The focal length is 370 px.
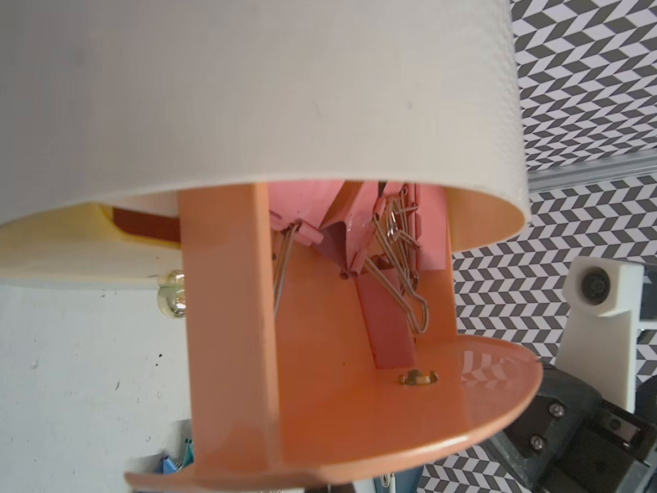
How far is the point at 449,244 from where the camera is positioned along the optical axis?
0.739 ft

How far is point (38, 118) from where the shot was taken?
0.282 feet

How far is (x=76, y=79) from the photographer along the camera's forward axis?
8.2 cm

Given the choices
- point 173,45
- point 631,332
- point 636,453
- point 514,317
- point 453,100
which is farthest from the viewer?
point 514,317

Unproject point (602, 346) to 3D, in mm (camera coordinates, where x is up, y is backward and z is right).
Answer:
(-58, -234, 168)

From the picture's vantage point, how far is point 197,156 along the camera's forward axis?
75 millimetres

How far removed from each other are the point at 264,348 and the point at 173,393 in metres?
0.250

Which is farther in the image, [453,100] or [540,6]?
[540,6]

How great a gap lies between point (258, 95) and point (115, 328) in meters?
0.236

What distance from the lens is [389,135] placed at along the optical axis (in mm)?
86

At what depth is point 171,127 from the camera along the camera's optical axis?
0.077 m

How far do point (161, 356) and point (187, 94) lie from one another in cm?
25.3

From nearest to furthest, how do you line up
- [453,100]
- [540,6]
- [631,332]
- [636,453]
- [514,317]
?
1. [453,100]
2. [636,453]
3. [631,332]
4. [540,6]
5. [514,317]

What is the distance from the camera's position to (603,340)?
9.19 inches

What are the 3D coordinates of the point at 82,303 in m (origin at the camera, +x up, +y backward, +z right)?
(-0.036, -0.234, -0.162)

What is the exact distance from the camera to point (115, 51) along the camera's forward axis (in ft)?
0.264

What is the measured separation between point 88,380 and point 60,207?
0.201 metres

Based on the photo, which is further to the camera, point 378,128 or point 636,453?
point 636,453

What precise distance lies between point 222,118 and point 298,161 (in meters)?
0.018

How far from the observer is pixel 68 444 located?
216 mm

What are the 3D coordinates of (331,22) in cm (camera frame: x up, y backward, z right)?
(4.5, -8.5, 0.1)

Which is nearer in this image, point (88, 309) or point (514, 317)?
point (88, 309)

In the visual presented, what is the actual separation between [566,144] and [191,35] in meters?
0.796
